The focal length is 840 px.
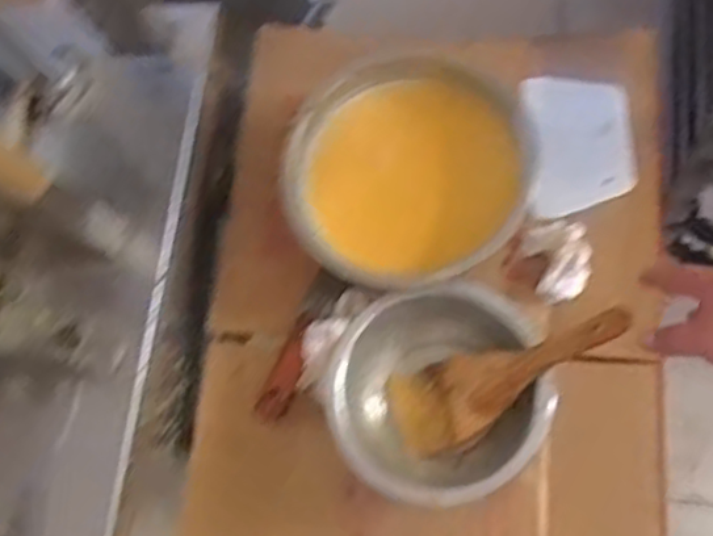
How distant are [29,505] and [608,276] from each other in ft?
1.984

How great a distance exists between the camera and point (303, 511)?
78.1 centimetres

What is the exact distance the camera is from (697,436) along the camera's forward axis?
47.01 inches

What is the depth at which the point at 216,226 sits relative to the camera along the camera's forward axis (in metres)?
0.864

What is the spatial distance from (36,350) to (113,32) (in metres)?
0.300

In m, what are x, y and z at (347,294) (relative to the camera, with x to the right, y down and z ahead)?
(-0.008, 0.026, 0.815)

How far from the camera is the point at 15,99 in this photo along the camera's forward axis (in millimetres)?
800

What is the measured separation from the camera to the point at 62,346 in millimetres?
722

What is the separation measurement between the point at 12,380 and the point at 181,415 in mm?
172

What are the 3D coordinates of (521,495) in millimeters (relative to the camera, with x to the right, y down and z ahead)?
(142, 195, 729)

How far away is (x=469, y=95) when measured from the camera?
0.801 m

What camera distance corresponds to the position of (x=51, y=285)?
74.4 cm

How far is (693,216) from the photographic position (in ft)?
3.238

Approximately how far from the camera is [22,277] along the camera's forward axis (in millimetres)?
783

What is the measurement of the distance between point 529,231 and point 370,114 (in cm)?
19.2

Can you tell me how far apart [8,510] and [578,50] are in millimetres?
730

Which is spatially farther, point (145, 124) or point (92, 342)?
point (145, 124)

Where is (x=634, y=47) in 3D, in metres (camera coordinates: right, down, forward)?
(0.272, -0.215, 0.803)

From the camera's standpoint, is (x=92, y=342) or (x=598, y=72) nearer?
(x=92, y=342)

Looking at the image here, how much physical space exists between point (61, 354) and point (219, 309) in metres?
0.166
